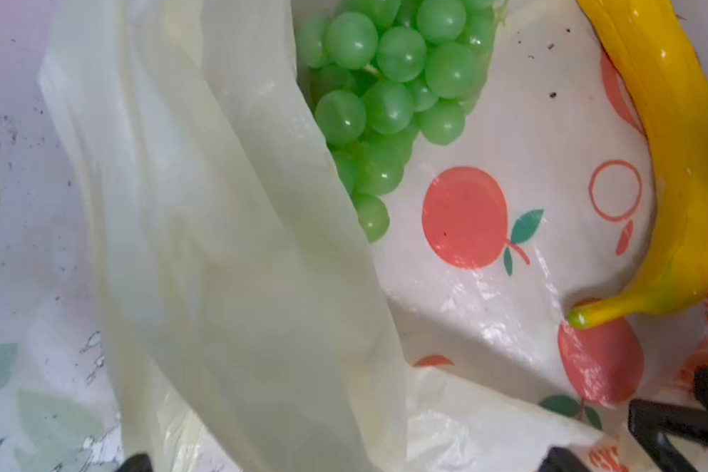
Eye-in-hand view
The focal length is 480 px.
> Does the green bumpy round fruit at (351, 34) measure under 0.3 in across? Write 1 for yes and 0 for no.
0
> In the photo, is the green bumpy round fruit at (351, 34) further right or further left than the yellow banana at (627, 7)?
Left
